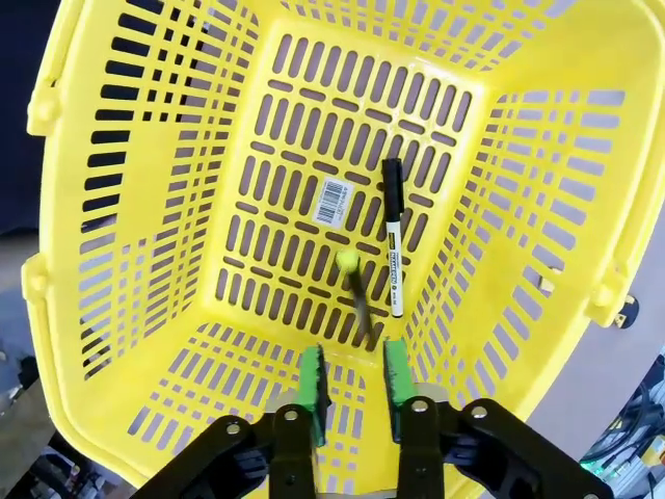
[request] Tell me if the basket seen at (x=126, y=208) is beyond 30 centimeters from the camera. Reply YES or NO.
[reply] NO
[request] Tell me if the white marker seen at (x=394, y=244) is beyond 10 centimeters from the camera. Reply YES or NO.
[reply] YES
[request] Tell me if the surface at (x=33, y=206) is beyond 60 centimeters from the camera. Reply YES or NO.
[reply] NO
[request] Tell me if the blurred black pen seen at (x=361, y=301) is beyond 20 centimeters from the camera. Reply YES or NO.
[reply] YES
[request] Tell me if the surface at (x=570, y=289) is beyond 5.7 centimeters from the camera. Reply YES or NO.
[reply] YES
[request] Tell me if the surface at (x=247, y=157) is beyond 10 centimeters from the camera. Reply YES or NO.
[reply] YES
